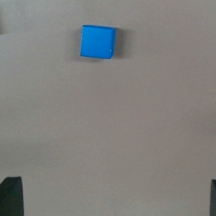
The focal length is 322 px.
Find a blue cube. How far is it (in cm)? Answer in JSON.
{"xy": [97, 42], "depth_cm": 51.1}
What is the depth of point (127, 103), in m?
0.57
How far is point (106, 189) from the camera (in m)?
0.60
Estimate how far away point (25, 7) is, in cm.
54.6
